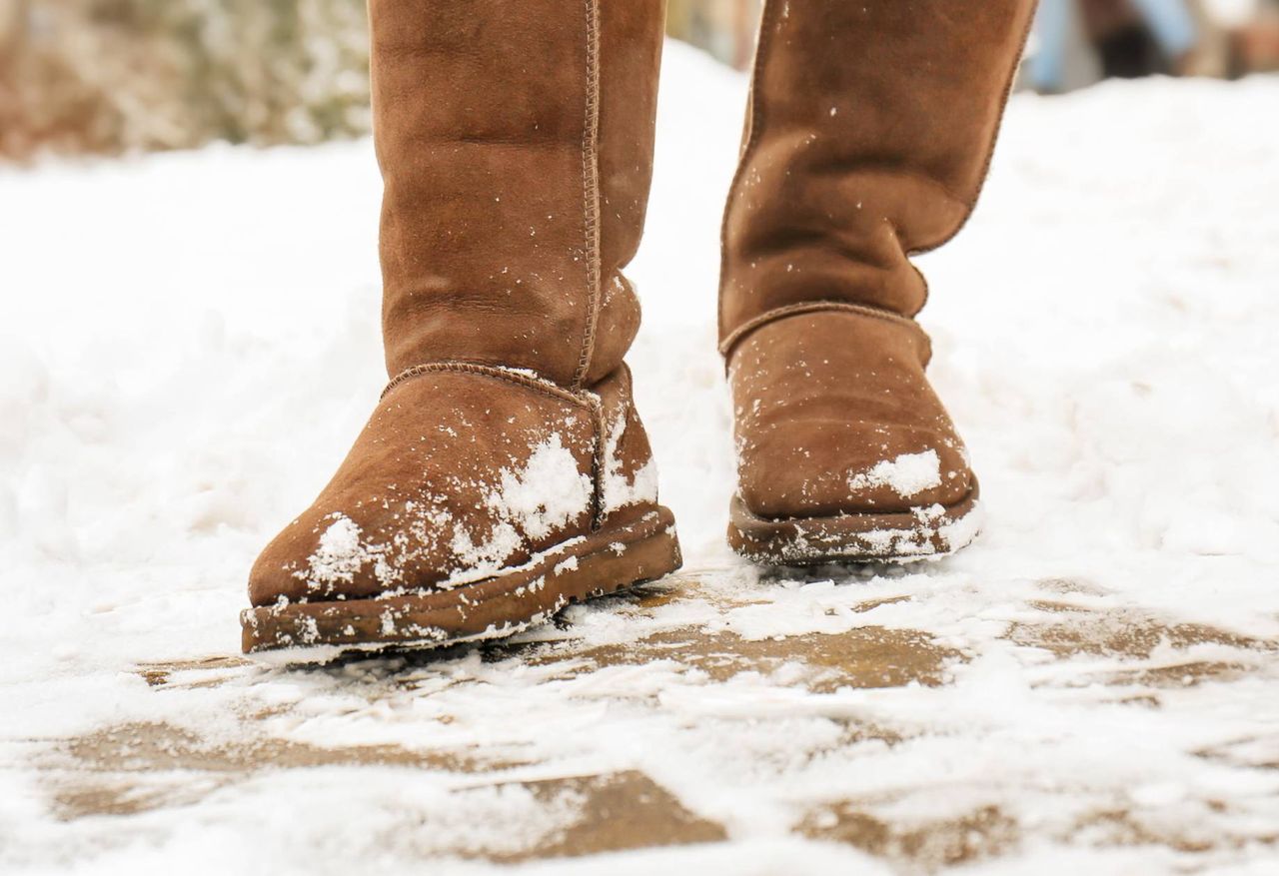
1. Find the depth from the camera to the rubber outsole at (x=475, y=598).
approx. 827 mm
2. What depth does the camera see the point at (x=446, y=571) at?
approx. 825 mm
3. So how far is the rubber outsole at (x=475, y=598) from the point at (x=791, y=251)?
approx. 385 mm
